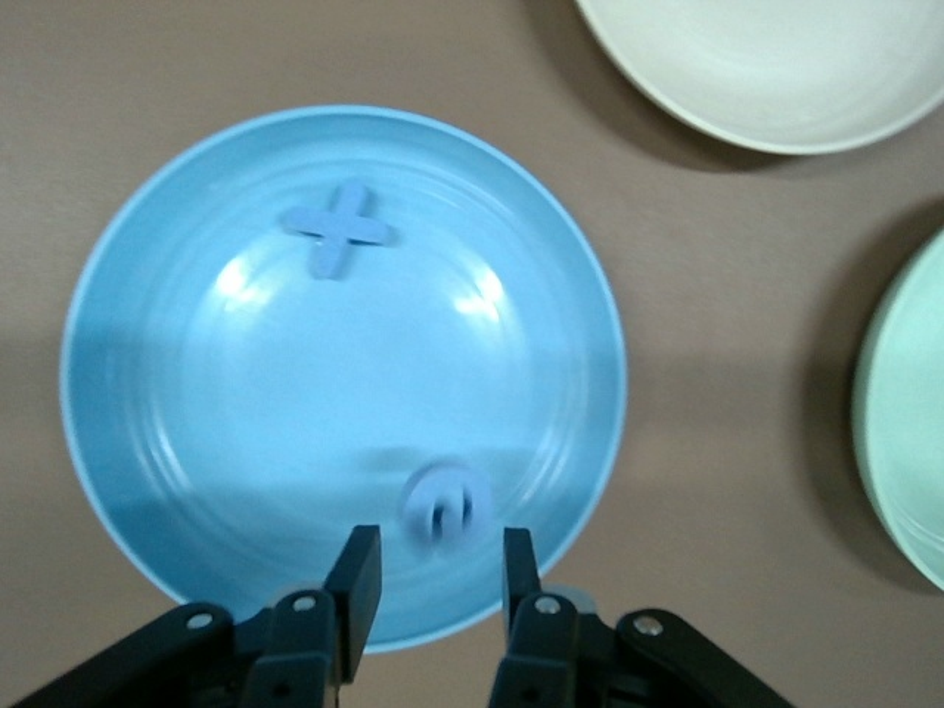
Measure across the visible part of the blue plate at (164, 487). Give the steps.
Real size ~ 19.7 cm
Edges: (70, 301), (618, 441)
Size in the image = sqrt((618 - 70)**2 + (441 - 301)**2) = 566 px
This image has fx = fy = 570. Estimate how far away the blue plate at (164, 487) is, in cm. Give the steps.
Depth = focal length * real size / size in the image = 570 * 19.7 / 566 = 19.8 cm
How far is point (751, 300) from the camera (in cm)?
25.0
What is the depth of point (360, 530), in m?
0.157
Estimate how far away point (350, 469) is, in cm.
22.7
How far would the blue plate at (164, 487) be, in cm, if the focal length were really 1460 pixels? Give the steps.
Depth = focal length * real size / size in the image = 1460 * 19.7 / 566 = 50.8 cm
